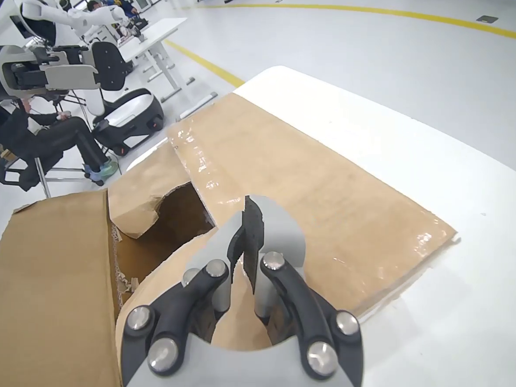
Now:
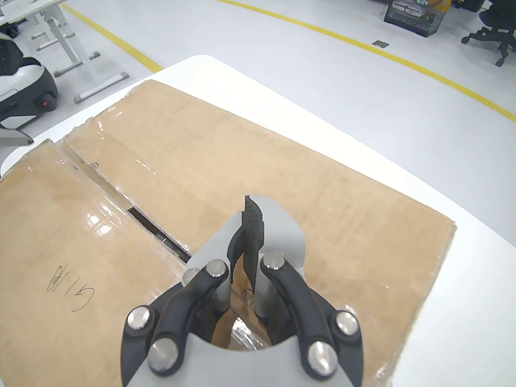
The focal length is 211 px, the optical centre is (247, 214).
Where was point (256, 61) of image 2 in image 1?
[334, 60]
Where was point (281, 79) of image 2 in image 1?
[362, 74]
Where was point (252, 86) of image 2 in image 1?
[319, 87]
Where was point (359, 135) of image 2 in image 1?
[460, 125]
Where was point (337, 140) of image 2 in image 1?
[409, 131]
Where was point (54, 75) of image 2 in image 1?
[161, 101]
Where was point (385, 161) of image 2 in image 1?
[469, 150]
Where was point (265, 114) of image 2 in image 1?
[330, 112]
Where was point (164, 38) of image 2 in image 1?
[246, 55]
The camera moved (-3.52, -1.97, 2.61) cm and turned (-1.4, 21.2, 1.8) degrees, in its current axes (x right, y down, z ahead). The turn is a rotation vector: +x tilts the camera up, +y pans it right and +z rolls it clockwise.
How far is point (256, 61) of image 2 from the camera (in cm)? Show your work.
Match in image 1: (334, 60)
Lens distortion: too large to triangulate
Depth: about 165.0 cm
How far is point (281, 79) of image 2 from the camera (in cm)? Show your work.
Match in image 1: (362, 74)
Lens distortion: too large to triangulate
Depth: about 151.0 cm
